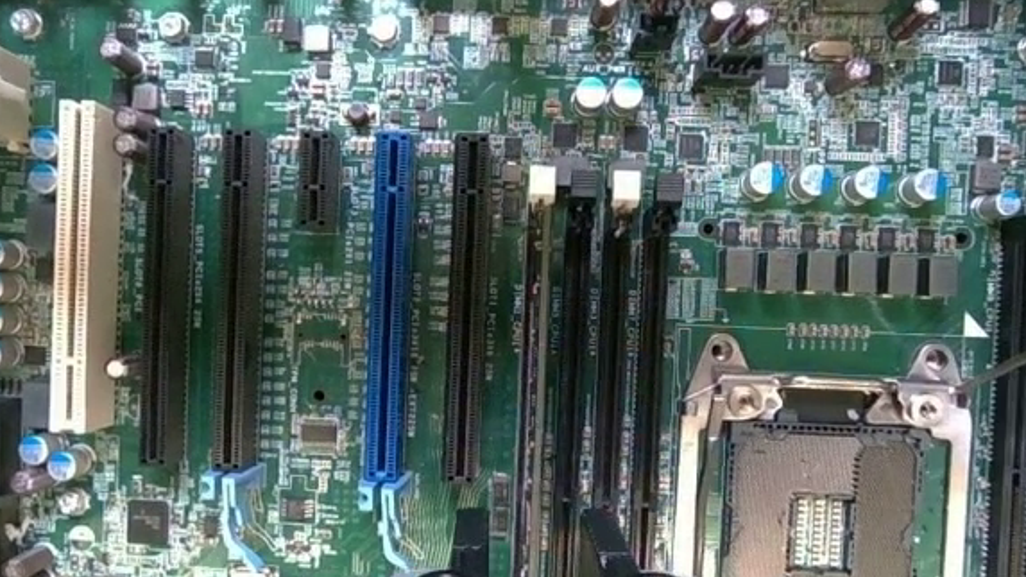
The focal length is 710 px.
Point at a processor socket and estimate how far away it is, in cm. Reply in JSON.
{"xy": [822, 520], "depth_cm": 18.4}
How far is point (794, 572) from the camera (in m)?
0.18
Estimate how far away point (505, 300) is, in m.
0.19
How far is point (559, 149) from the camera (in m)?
0.19
